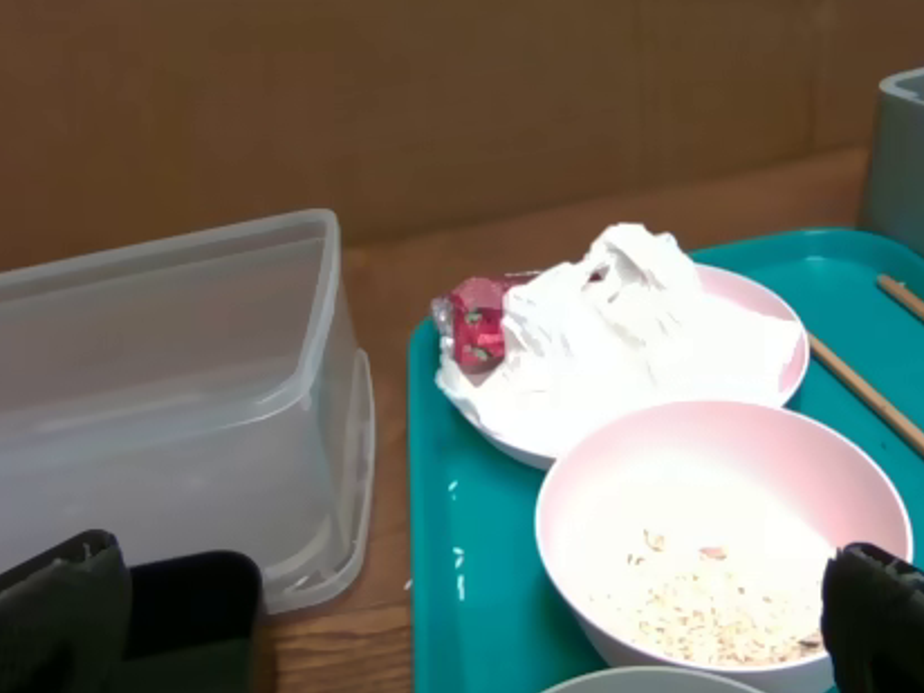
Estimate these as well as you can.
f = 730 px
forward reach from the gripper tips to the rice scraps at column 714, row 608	108 mm
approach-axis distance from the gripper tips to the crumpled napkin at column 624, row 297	281 mm
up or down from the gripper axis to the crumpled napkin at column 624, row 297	down
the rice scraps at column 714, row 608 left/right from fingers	81 mm right
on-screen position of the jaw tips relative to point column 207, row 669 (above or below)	above
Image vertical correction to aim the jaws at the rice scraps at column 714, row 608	down
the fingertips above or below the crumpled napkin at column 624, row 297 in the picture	below
